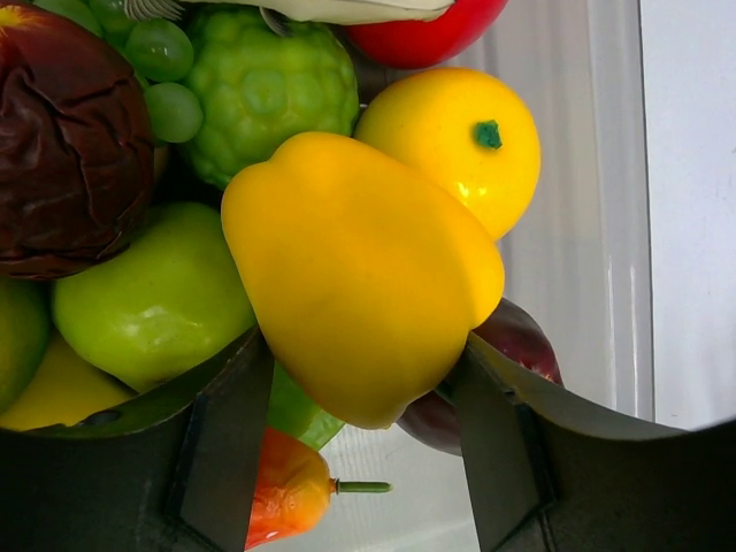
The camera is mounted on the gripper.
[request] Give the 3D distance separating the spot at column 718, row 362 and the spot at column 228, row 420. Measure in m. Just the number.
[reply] 0.327
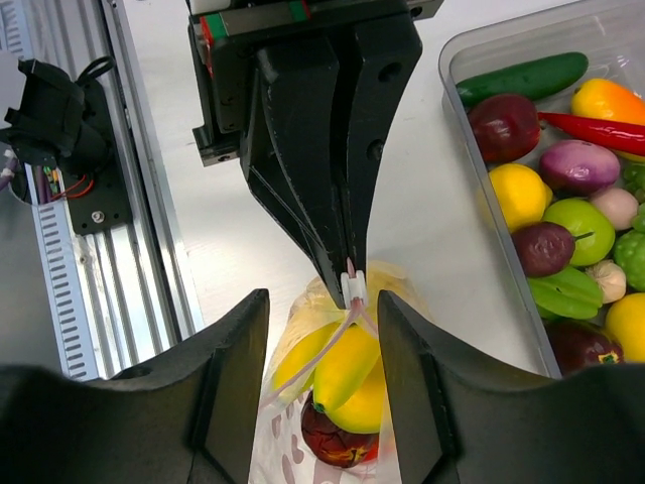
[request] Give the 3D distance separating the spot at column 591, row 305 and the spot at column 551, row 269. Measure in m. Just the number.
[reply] 0.072
